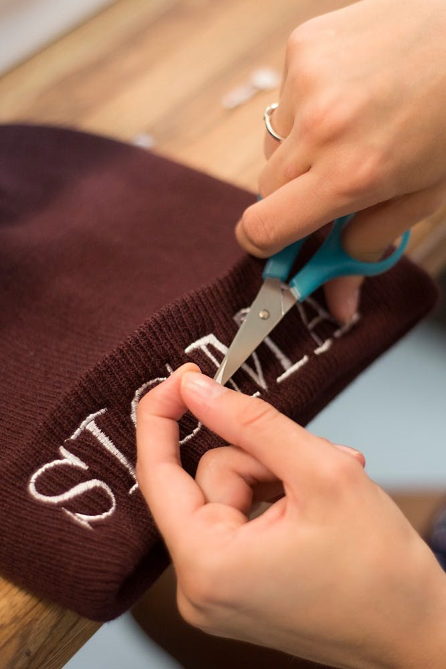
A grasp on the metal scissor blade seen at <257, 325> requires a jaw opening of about 10 mm.
